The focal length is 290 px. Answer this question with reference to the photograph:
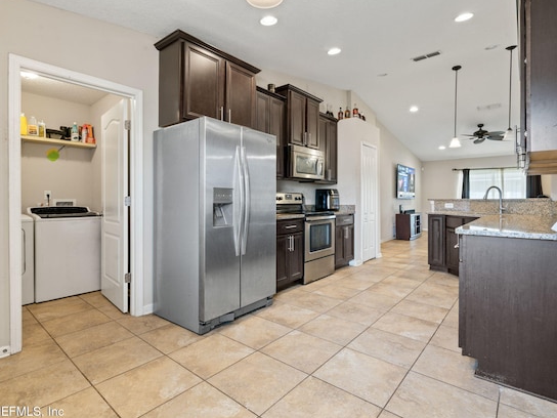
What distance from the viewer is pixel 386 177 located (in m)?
8.21

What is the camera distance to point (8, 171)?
82.8 inches

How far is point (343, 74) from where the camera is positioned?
4555 mm

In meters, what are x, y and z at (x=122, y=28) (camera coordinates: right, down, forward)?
(-1.46, -1.69, 2.71)

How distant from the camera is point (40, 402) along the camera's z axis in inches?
63.0

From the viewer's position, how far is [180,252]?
262 cm

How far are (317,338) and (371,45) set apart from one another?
344cm

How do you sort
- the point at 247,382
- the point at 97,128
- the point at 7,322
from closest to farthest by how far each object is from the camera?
the point at 247,382 → the point at 7,322 → the point at 97,128

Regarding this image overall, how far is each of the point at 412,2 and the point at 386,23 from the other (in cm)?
36

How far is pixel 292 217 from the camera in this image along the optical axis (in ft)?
11.9

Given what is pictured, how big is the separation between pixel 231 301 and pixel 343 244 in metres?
2.60

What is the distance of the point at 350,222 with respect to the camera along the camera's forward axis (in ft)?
16.2

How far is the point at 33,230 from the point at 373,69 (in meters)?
4.96

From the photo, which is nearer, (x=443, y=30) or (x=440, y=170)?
(x=443, y=30)

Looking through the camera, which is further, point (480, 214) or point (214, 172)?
point (480, 214)

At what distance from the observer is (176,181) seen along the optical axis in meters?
2.66

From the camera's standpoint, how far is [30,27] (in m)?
2.22

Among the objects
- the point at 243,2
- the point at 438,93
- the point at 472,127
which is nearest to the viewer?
the point at 243,2

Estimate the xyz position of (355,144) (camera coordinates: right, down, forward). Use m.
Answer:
(1.37, -1.13, 5.10)

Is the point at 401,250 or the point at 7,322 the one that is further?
the point at 401,250

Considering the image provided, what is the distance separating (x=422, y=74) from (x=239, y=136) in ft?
12.4

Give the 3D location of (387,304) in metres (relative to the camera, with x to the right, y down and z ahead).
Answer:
(1.20, 1.05, 3.14)

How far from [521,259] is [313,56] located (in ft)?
10.7
